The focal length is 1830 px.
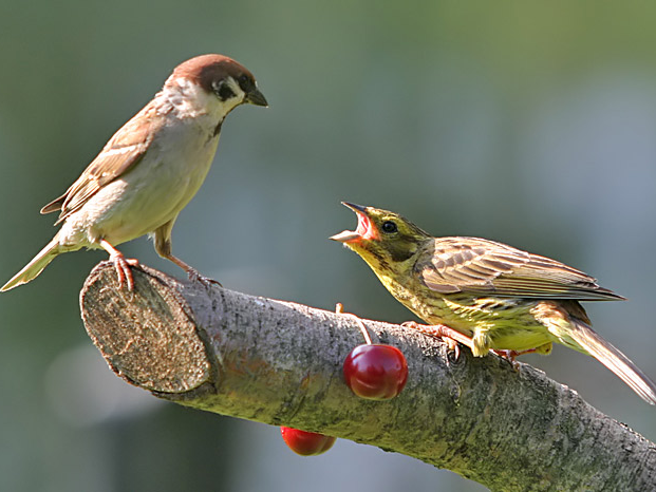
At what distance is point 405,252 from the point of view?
7.20 m

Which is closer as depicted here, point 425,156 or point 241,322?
point 241,322

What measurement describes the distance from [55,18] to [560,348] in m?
6.91

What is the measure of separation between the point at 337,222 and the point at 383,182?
67cm

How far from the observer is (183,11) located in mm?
21399

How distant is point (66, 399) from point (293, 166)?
5336 millimetres

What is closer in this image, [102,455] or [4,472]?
[102,455]

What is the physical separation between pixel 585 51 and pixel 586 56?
0.08 m

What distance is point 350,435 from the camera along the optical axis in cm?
569

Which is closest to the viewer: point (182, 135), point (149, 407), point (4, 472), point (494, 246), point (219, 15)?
point (182, 135)

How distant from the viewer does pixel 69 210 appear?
6.54 metres

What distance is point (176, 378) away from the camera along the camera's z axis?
4.93 metres

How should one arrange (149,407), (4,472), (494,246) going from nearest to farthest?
1. (494,246)
2. (149,407)
3. (4,472)

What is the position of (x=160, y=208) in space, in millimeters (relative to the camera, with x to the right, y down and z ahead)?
(-549, -122, 5972)

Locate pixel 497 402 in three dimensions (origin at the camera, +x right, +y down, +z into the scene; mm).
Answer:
(559, 518, 6036)

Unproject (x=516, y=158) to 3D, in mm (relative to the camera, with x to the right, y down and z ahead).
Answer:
(2183, -1012, 21208)

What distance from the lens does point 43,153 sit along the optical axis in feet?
64.3

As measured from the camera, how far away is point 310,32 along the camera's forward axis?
22.3m

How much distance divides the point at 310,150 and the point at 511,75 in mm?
4413

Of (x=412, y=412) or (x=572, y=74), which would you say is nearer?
(x=412, y=412)

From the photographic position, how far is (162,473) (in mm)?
12912

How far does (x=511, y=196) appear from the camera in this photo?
20.6 meters

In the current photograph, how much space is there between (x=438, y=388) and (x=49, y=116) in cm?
1438
